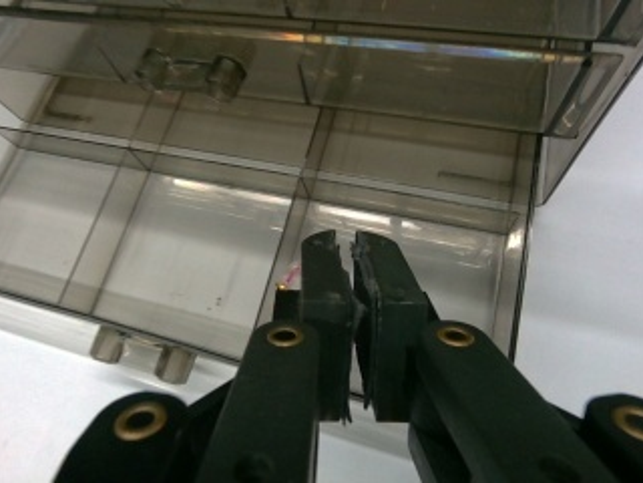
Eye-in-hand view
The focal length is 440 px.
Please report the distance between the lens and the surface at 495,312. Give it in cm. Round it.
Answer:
The camera is 15 centimetres from the surface at 495,312.
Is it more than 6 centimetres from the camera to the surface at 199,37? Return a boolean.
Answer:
True
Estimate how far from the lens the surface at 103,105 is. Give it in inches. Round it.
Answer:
Close to 8 inches.
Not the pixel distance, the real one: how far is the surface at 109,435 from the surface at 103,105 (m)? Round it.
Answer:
About 0.19 metres, straight-line.
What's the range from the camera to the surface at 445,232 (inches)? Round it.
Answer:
It's roughly 6 inches from the lens.
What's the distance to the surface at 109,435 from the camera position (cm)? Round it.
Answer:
The depth is 5 centimetres.
